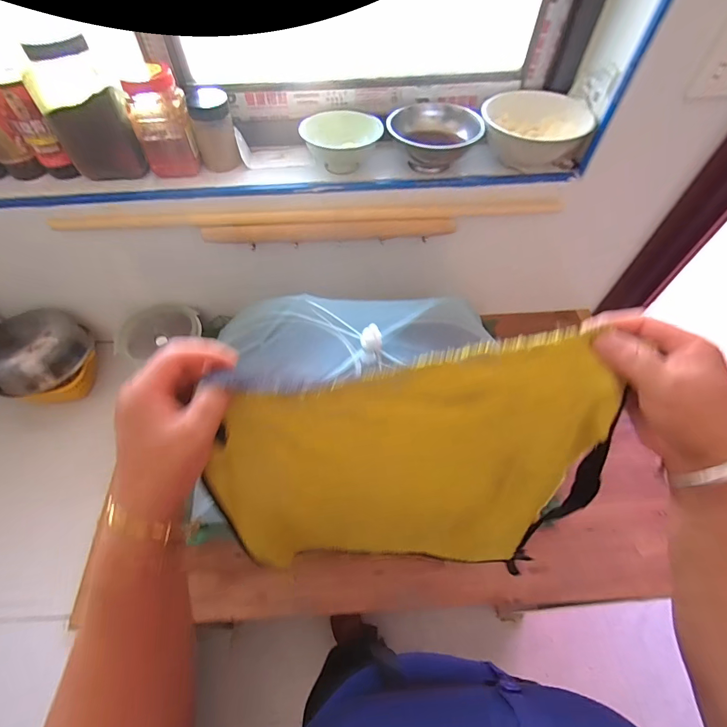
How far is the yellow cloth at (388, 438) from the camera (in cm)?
32.8
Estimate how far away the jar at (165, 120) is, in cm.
56.6
